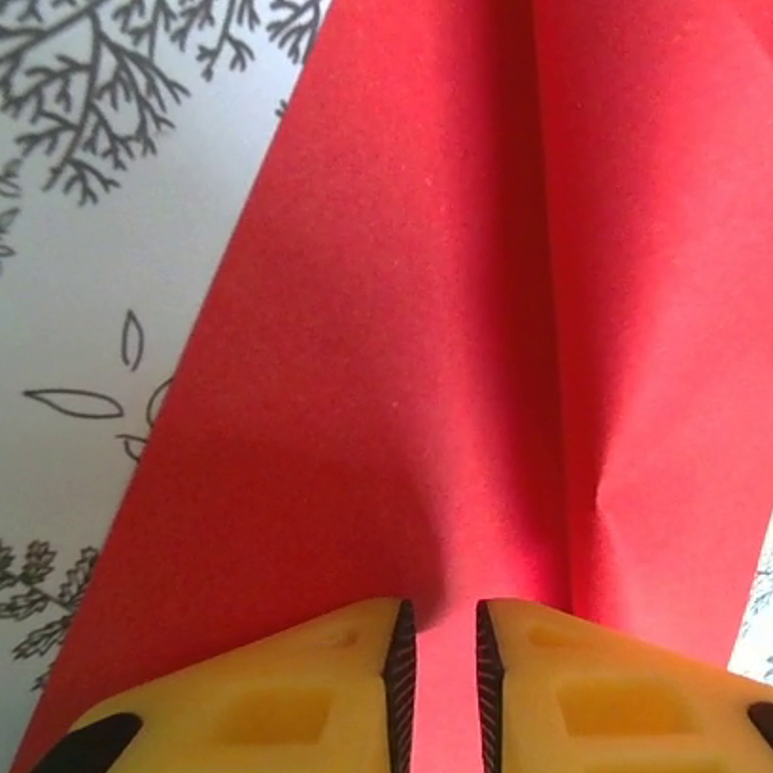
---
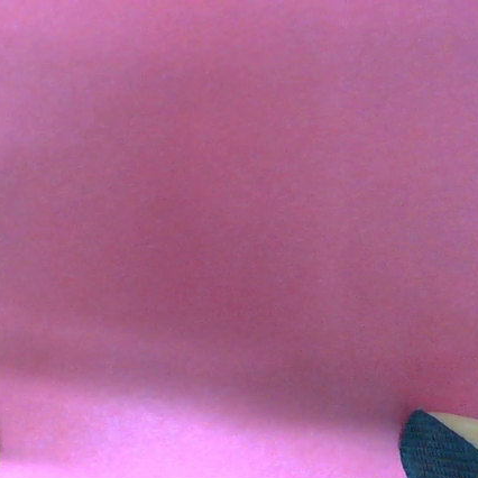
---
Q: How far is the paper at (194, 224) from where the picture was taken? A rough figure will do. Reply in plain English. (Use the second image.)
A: Looks like 8 cm.
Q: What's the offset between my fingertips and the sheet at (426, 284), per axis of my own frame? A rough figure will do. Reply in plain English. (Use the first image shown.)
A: I'd say 0 cm left, 4 cm up and 0 cm forward.
